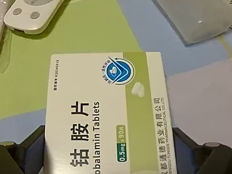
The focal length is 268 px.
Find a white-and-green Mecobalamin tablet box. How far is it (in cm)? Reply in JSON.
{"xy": [106, 118], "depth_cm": 14.1}
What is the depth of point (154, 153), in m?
0.13
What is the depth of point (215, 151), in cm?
9.2
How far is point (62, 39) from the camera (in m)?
0.22
